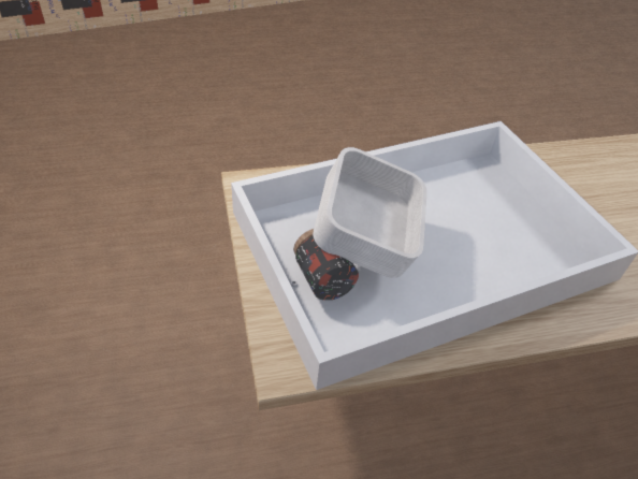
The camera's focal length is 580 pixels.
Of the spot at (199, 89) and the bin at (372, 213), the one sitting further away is the spot at (199, 89).
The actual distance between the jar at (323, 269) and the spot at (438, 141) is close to 43.1 cm.
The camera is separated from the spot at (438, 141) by 117.5 cm.
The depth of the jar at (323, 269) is 91.3 cm.
